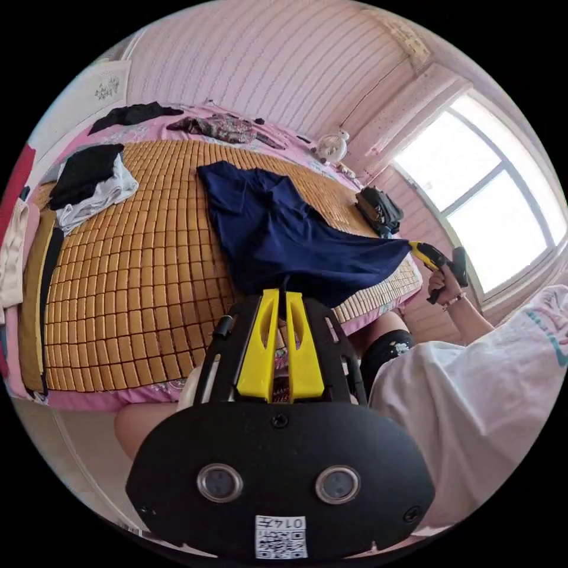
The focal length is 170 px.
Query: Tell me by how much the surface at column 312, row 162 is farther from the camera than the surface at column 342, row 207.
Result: About 6.3 inches
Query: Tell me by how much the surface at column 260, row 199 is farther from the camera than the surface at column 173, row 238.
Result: About 5.7 inches
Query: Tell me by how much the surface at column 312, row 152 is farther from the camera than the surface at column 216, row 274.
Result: About 29.8 inches
